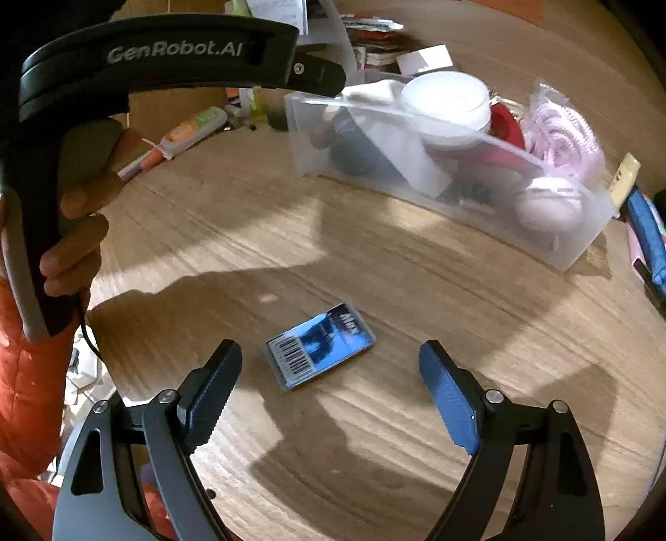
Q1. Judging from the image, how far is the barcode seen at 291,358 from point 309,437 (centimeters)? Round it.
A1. ~4cm

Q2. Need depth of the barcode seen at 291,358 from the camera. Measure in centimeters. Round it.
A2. ~12cm

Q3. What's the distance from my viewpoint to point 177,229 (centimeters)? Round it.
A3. ~19cm

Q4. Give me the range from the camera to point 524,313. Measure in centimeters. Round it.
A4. ~13cm

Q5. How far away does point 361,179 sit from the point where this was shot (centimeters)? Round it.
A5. ~20cm

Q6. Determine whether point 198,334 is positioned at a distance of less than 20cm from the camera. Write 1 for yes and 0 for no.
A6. 1

